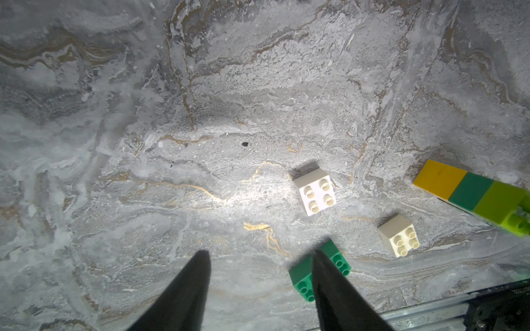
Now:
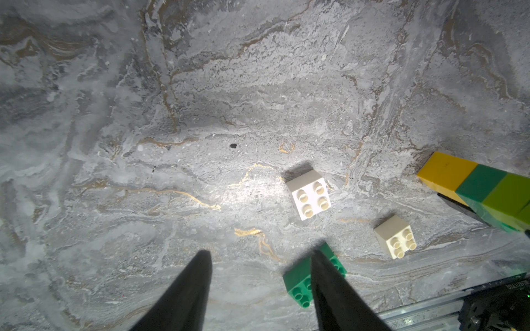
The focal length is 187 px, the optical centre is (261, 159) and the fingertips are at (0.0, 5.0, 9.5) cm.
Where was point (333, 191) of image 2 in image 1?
[338, 190]
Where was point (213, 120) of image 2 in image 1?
[227, 120]
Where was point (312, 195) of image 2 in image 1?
[318, 191]
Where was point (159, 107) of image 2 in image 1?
[179, 107]
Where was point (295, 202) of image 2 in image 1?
[302, 198]
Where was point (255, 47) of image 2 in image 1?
[267, 53]
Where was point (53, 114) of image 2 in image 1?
[86, 113]
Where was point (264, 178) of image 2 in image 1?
[273, 175]
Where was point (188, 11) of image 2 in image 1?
[207, 22]
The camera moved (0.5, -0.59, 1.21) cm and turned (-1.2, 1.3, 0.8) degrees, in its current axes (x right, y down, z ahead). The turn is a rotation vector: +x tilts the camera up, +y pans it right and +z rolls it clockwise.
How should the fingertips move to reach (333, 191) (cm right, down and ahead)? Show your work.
In image 1: (338, 190)
Lens distortion: small
With the camera's turn undone = (338, 190) rotated by (1.2, -1.3, -0.8) degrees = (333, 185)
Parallax in y = 185 - 191 = -6 px, too small to triangulate
Depth by eye ≈ 19.8 cm
Right of the camera ≈ 7.6 cm
Down from the camera ≈ 3.2 cm
From the fingertips = (right, down, depth) - fingertips = (7.6, 3.2, 19.8) - (0.0, 5.0, 9.5) = (7.6, -1.8, 10.3) cm
Would closing now pinch that exact spot? no
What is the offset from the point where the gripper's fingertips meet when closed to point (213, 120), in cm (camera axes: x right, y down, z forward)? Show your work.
In image 1: (227, 120)
Lens distortion: small
With the camera's turn undone = (227, 120) rotated by (1.2, -1.3, -0.8) degrees = (222, 116)
Parallax in x = 222 - 213 = 9 px, too small to triangulate
Depth by eye ≈ 15.7 cm
Right of the camera ≈ -4.1 cm
Down from the camera ≈ -3.1 cm
From the fingertips = (right, down, depth) - fingertips = (-4.1, -3.1, 15.7) - (0.0, 5.0, 9.5) = (-4.1, -8.1, 6.2) cm
Would closing now pinch that exact spot? no
